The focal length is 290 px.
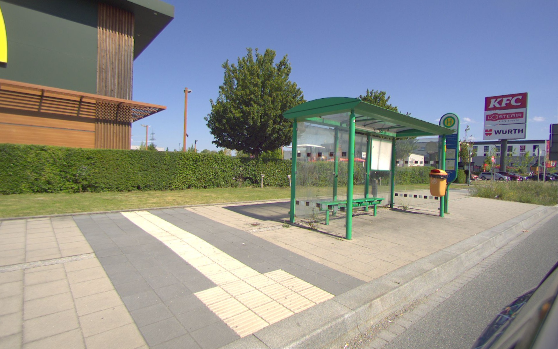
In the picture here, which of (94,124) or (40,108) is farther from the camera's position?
(94,124)

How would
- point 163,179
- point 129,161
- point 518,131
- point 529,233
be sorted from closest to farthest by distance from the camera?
point 529,233
point 129,161
point 163,179
point 518,131

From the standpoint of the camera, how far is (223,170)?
41.6ft

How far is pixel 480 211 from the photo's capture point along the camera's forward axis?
9.32m

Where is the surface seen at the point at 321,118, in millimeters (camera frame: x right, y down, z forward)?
(1072, -1180, 6722)

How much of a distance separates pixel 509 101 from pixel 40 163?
8948cm

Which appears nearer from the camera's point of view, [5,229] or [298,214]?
[5,229]

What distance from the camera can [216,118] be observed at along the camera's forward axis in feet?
44.1

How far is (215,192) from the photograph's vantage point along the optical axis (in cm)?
1045

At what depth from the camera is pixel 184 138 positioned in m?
18.6

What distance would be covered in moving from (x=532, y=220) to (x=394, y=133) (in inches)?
186

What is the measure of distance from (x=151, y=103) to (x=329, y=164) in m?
10.3

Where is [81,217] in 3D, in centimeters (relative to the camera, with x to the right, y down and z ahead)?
(-396, 91, 590)

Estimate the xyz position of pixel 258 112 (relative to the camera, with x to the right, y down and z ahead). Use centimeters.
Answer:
(-73, -239, 1220)

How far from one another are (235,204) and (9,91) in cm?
1194

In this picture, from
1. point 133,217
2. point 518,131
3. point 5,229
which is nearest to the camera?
point 5,229

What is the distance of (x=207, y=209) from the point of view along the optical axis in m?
7.46

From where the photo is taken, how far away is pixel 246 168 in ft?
44.2

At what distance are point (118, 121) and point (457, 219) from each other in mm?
15545

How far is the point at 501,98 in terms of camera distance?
7071 centimetres

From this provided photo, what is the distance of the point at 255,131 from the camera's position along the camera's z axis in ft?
42.4

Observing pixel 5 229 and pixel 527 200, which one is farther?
pixel 527 200

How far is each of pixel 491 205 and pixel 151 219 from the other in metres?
11.9
